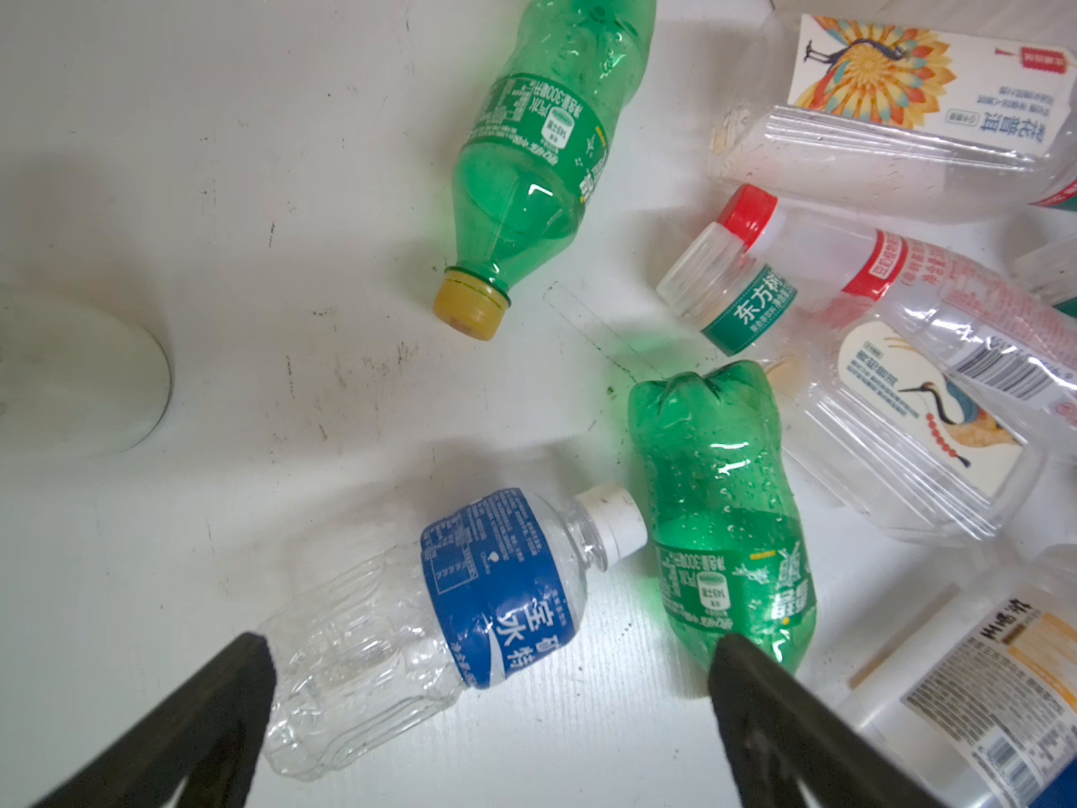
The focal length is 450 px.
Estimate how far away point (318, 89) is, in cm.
22.9
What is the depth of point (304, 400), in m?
0.22
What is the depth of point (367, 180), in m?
0.23
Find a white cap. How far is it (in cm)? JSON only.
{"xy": [609, 503], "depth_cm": 19.0}
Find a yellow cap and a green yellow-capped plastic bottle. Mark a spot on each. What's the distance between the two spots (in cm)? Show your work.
Yellow cap: pixel (470, 307), depth ~ 18.8 cm
Green yellow-capped plastic bottle: pixel (532, 158), depth ~ 17.7 cm
Difference in the image plane ~ 5.8 cm
Depth difference = 18.8 - 17.7 = 1.1 cm
Straight-line distance = sqrt(difference in the image plane**2 + depth difference**2) = sqrt(5.8**2 + 1.1**2) = 5.9 cm
